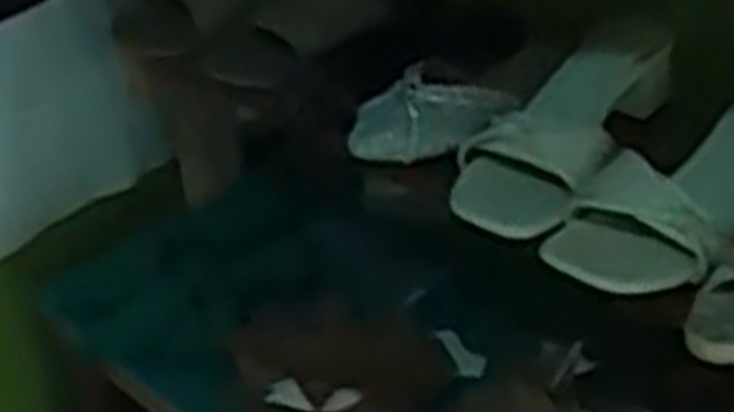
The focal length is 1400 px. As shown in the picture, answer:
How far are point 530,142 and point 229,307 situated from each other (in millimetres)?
378

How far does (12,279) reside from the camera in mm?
1246

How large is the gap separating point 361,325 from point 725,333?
394 millimetres

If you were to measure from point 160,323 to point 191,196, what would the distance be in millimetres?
191

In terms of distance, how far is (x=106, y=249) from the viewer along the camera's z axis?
1.253m

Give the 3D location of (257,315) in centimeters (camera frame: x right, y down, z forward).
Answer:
(-9.4, 9.4, 120.6)

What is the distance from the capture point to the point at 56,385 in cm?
124.2

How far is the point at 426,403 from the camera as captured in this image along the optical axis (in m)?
1.157

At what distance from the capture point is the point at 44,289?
1.243 meters

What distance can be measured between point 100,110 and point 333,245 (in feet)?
0.777

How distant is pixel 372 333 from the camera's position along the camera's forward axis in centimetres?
115.1

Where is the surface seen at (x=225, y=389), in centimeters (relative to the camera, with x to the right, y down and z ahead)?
(-11.7, 15.3, 116.2)

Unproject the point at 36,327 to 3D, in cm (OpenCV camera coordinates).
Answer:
(-29.6, 10.9, 123.5)

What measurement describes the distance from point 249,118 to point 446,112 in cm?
33.5

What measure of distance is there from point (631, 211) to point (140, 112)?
0.512 m

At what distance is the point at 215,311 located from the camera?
1.214 meters

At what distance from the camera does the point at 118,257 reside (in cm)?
124.8

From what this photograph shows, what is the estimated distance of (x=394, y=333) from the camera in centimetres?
115.2
